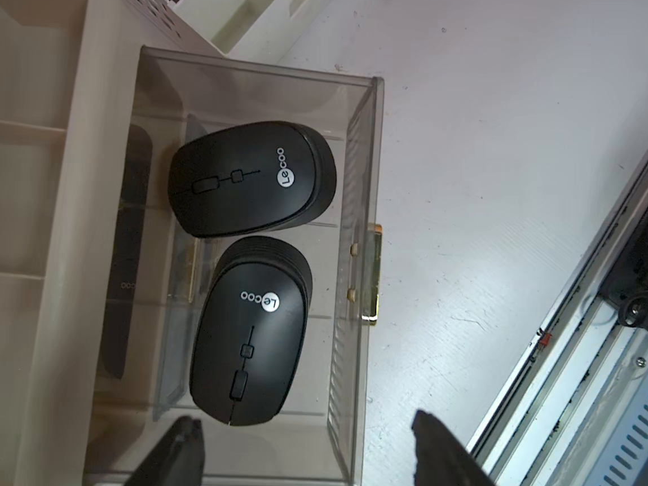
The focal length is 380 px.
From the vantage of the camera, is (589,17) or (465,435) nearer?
(465,435)

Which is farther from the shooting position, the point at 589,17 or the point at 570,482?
the point at 589,17

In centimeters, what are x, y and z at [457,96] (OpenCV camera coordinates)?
(14.7, -15.3, 42.2)

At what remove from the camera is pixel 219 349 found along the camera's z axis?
0.216 m

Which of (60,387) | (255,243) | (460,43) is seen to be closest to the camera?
(60,387)

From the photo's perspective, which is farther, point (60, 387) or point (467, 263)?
point (467, 263)

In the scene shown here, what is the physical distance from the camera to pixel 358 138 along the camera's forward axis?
208 millimetres

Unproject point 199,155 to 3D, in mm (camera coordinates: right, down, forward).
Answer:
(-74, -49, 217)

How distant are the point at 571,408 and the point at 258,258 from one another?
1.241 ft

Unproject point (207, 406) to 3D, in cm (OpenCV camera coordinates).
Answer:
(-6.8, 8.8, 21.9)

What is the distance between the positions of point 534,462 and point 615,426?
0.280ft

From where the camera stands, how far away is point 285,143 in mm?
213

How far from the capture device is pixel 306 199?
0.214m

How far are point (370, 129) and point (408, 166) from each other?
0.763 ft

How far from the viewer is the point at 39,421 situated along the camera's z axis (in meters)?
0.133

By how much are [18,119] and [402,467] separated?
0.405 metres

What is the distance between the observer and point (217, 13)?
1.195 ft

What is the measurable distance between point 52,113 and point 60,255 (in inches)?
2.55

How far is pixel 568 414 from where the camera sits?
1.338ft

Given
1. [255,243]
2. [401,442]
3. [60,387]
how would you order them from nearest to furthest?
[60,387] < [255,243] < [401,442]

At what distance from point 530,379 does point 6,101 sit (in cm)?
46.7

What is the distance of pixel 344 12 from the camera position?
1.380 ft

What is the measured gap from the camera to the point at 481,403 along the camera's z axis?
0.398 m
